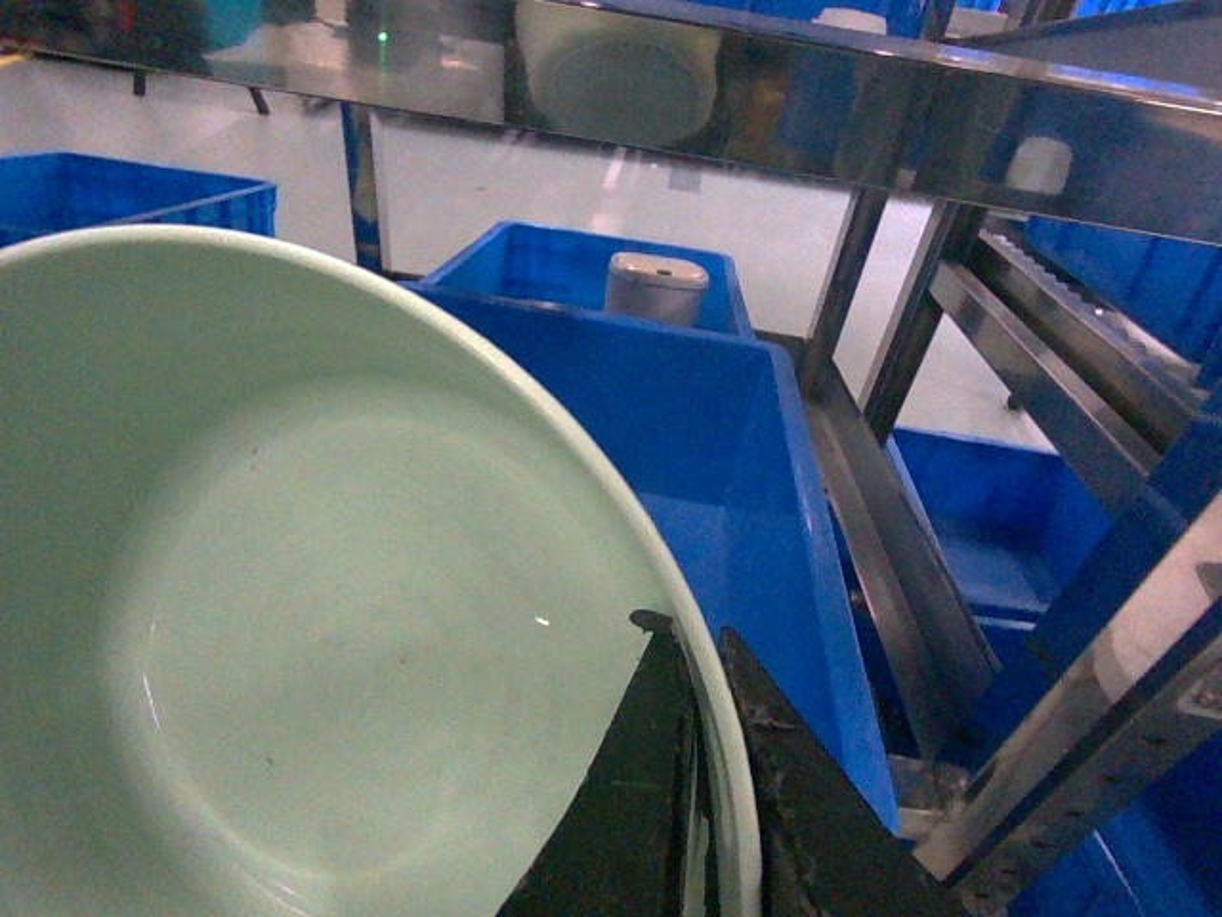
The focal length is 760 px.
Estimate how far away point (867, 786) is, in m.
0.280
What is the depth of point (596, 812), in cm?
6.7
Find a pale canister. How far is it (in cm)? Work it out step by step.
Position in the image: (655, 293)
Edge pixels: (608, 280), (702, 296)
Apparent size = √((702 - 608)² + (296 - 280)²) = 95 px
Actual size ≈ 12.5 cm
Distance from the camera = focal length · actual size / apparent size = 760 · 12.5 / 95 = 100.0 cm
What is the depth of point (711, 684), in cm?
8.0
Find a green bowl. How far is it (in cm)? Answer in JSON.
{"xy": [306, 612], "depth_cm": 11.7}
